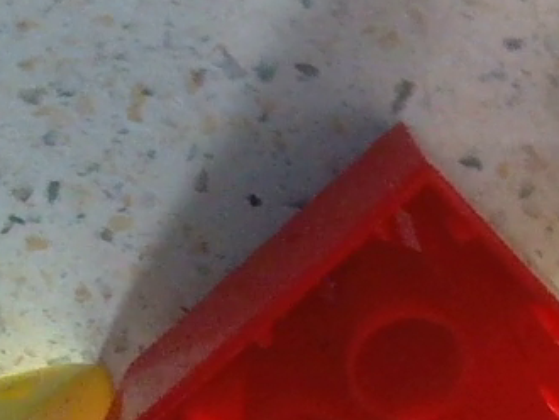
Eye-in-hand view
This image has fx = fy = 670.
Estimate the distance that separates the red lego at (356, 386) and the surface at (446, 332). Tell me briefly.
Estimated: 1.1 centimetres.
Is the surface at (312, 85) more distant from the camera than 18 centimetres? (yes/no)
no
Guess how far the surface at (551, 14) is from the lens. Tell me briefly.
Depth: 7.7 centimetres.
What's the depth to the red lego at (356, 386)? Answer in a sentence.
Its depth is about 7.0 centimetres.
